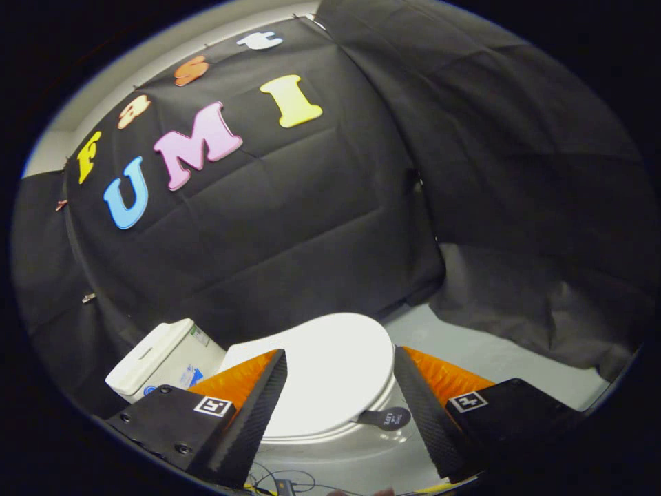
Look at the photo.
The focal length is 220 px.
<question>Which one is deeper in the image, pixel (x=421, y=317) or pixel (x=496, y=332)?</question>
<answer>That's pixel (x=421, y=317).</answer>
<question>Please give distance of pixel (x=496, y=332) from pixel (x=165, y=328). Roughly is fine.</question>
<answer>Close to 1345 mm.</answer>
<question>Pixel (x=364, y=193) is it farther from camera than pixel (x=165, y=328)? Answer yes or no.</question>
<answer>Yes</answer>
<question>For this image, is pixel (x=288, y=149) less than 2000 mm away from the camera? Answer yes or no.</question>
<answer>Yes</answer>
